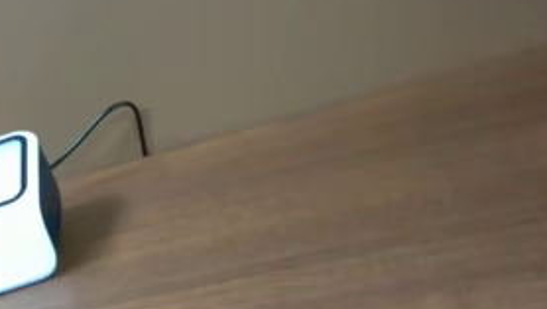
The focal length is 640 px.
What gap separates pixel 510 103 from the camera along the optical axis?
1.789 feet

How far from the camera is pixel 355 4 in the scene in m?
0.591

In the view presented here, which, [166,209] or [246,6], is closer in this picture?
[166,209]

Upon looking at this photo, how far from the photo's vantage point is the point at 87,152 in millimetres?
633

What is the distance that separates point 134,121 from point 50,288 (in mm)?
208

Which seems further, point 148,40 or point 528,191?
point 148,40

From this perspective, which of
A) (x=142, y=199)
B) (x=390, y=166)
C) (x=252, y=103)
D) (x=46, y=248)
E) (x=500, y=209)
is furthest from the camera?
(x=252, y=103)

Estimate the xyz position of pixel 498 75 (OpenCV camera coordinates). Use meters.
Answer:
(0.188, -0.067, 0.593)

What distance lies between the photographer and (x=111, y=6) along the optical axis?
56.8cm

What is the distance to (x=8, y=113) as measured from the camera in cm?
60.7

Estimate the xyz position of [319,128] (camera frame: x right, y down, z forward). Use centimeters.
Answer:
(3.8, -2.3, 59.0)

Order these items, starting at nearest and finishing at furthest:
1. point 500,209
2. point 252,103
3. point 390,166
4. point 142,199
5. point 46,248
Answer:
point 500,209 → point 46,248 → point 390,166 → point 142,199 → point 252,103

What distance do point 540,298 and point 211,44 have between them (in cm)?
35.5

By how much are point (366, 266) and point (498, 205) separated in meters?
0.094

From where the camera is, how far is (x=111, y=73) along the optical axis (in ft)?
1.960

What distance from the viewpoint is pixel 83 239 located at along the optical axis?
0.522 meters

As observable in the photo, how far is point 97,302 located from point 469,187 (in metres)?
0.267

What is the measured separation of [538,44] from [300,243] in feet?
1.058

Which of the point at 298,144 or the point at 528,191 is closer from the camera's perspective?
the point at 528,191

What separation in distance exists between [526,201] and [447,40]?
0.229 metres

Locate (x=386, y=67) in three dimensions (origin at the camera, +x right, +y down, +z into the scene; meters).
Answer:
(0.101, -0.080, 0.623)

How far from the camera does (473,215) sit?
428 millimetres

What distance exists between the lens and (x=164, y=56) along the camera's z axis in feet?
1.954
